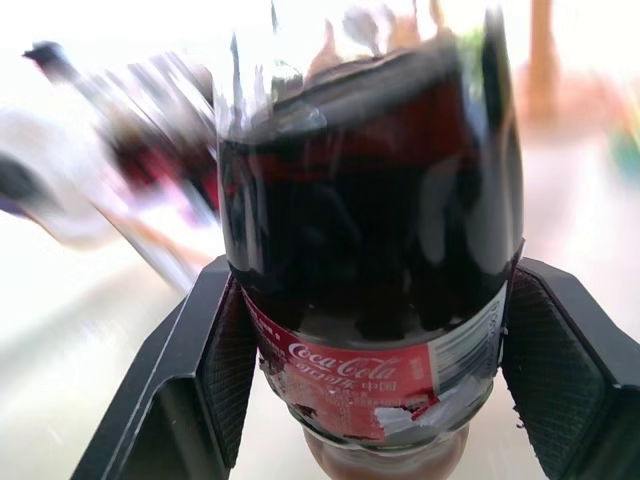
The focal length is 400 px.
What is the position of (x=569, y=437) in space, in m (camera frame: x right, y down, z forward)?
(0.040, 0.031, 0.061)

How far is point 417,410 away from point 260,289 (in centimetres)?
3.3

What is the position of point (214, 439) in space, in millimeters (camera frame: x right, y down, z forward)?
(-17, 33, 64)

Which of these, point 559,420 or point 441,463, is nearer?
point 559,420

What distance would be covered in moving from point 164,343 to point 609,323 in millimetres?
72

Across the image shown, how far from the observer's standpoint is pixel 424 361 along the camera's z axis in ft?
0.20

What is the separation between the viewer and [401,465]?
0.254 ft

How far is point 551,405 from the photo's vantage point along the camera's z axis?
2.57 inches

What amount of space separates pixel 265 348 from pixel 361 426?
0.02 metres

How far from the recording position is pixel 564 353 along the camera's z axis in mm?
64

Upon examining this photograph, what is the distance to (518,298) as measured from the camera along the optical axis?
0.08m

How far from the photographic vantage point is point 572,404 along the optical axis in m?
0.06

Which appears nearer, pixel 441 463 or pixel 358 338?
pixel 358 338

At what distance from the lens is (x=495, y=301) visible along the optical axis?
0.06 metres

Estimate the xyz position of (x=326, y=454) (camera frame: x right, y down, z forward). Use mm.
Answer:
(2, 46, 84)

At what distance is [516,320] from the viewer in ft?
0.25

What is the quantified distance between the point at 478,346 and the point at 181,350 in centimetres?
4.7

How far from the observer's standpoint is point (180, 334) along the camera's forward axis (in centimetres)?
6.4

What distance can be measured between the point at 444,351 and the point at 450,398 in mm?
12
